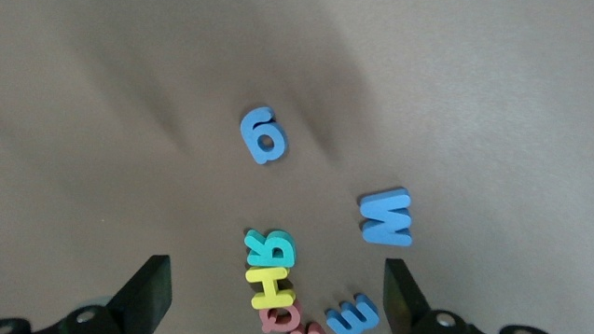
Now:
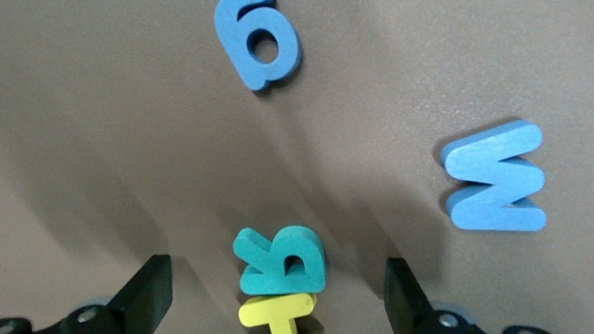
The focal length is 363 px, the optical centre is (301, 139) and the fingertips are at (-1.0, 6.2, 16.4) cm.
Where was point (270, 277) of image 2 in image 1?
[264, 257]
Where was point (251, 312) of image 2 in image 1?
[252, 274]
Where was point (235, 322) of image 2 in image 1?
[243, 279]
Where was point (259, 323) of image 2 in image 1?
[256, 280]
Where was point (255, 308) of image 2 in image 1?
[254, 272]
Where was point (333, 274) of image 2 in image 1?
[299, 258]
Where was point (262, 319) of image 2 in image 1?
[258, 278]
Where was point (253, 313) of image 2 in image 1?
[253, 275]
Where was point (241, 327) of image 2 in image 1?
[246, 282]
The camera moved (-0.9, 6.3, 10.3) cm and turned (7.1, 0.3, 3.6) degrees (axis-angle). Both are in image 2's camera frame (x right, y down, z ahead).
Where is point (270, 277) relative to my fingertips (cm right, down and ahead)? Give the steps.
Match in image 1: (264, 257)
Lens distortion: small, but the parallax is too slight for a reliable depth
Estimated depth ≈ 14.1 cm
Right of the camera = (x − centre x) × depth / focal length = (270 − 301) × 14.1 / 363 = -1.2 cm
Down from the camera = (y − centre y) × depth / focal length = (277 − 139) × 14.1 / 363 = 5.4 cm
From the fingertips = (right, down, depth) − fingertips = (-1.2, 5.4, 14.1) − (-1.0, 6.2, 16.4) = (-0.2, -0.8, -2.3) cm
If I closed now, would that point be between the fingertips? maybe
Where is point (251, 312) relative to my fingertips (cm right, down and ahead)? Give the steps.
Match in image 1: (252, 274)
Lens distortion: small, but the parallax is too slight for a reliable depth
Estimated depth ≈ 14.5 cm
Right of the camera = (x − centre x) × depth / focal length = (251 − 301) × 14.5 / 363 = -2.0 cm
Down from the camera = (y − centre y) × depth / focal length = (312 − 139) × 14.5 / 363 = 6.9 cm
From the fingertips = (right, down, depth) − fingertips = (-2.0, 6.9, 14.5) − (-1.0, 6.2, 16.4) = (-1.0, 0.7, -1.9) cm
If I closed now, would that point be between the fingertips? yes
